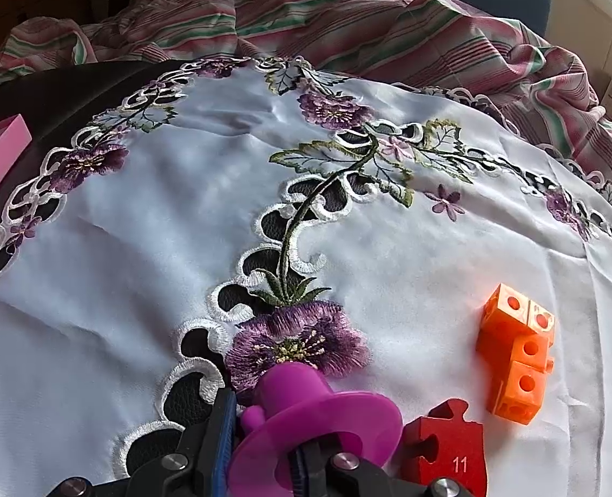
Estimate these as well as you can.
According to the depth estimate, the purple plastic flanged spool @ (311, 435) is 8.3cm from the camera.
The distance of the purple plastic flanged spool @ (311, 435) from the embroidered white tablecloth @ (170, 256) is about 10.9cm.
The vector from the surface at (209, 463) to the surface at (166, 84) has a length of 32.5cm.
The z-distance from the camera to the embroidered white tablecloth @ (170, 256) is 15.3cm.
